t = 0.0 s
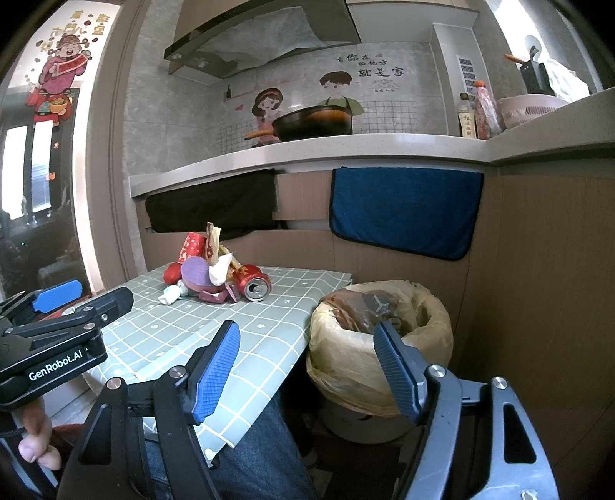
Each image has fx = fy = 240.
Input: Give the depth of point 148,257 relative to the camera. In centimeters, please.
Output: 96.5
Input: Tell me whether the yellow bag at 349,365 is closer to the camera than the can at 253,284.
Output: Yes.
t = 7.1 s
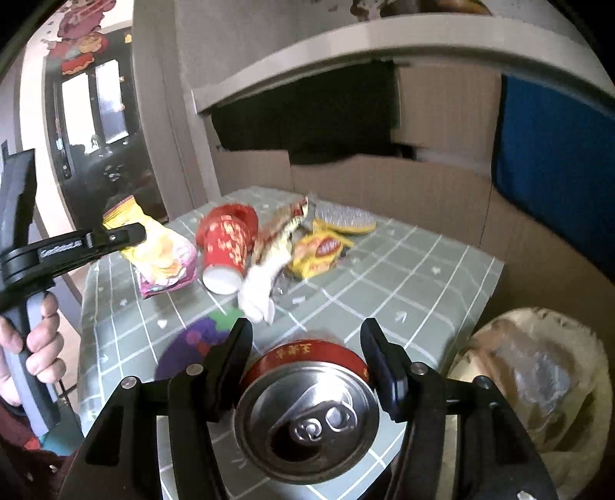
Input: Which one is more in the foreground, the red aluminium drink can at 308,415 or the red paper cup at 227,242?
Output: red aluminium drink can
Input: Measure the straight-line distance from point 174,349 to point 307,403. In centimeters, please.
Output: 15.0
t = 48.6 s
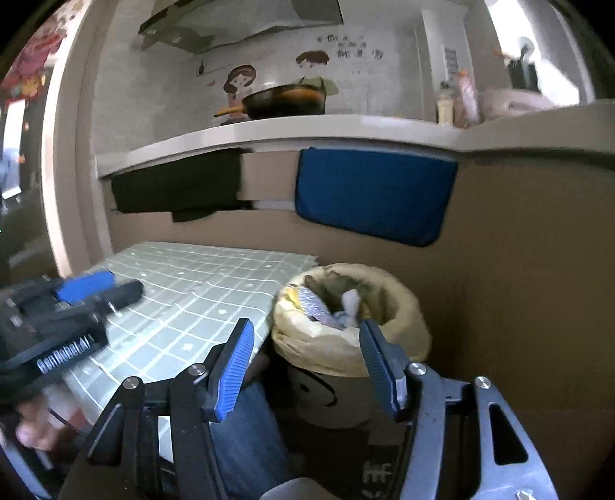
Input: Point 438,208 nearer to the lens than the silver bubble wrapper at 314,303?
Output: No.
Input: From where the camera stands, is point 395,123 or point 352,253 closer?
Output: point 395,123
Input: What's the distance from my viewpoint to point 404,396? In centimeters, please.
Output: 6.7
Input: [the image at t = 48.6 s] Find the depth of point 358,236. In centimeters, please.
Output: 57.9
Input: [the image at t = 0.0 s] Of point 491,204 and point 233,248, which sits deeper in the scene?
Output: point 233,248
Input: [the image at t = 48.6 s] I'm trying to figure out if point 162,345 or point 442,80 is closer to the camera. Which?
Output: point 162,345
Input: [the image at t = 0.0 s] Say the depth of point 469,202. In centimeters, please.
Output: 45.0
